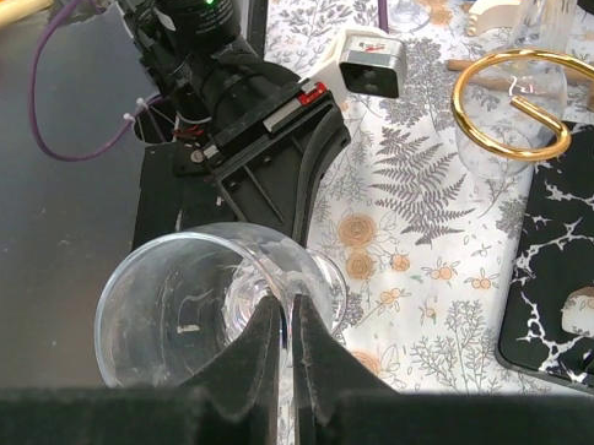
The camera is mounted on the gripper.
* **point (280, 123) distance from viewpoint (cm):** 33.0
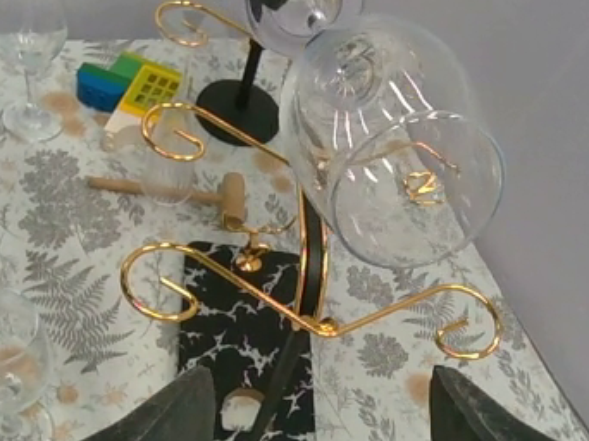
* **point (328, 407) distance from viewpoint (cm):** 70.1
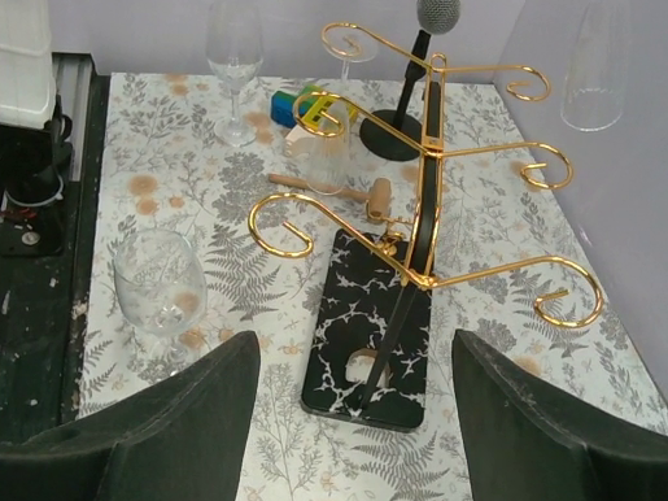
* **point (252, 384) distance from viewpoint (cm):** 13.9
